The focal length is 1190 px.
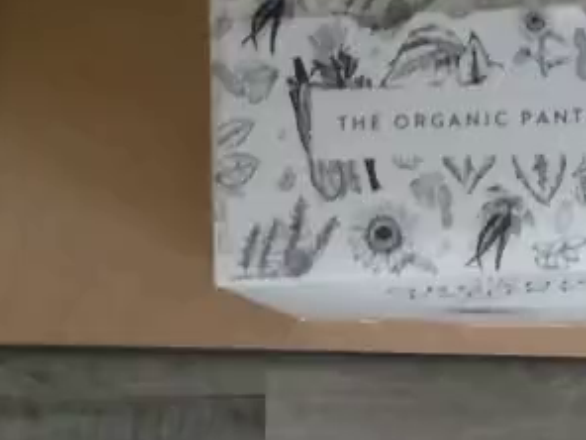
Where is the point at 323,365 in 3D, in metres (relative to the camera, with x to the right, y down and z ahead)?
(0.013, 0.061, 0.497)

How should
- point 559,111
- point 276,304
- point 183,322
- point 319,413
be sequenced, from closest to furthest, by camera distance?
point 559,111 → point 276,304 → point 183,322 → point 319,413

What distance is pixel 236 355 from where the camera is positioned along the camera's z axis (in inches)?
19.72

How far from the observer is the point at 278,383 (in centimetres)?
49.8

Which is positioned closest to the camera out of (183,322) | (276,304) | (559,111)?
(559,111)

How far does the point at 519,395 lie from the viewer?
1.595ft

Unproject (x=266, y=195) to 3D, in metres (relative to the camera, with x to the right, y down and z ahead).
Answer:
(-0.005, -0.005, 0.246)

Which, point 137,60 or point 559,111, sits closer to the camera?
point 559,111

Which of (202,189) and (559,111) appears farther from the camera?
(202,189)

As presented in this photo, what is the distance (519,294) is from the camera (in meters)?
0.271

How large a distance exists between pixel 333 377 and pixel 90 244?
0.121 meters

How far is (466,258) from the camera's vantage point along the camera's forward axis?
9.51 inches

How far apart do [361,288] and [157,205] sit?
18.6cm

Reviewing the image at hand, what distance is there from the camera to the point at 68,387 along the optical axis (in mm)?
507

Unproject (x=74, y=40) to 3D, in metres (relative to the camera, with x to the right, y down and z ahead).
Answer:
(-0.079, -0.065, 0.446)

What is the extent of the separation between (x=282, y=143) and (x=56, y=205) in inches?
8.25

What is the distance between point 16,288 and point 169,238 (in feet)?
0.185

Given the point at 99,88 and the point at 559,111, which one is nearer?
the point at 559,111

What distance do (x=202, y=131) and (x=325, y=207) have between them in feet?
0.652

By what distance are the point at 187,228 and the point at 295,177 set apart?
192 millimetres

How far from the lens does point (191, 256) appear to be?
17.01 inches

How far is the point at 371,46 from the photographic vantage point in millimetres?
245

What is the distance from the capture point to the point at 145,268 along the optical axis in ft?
1.421
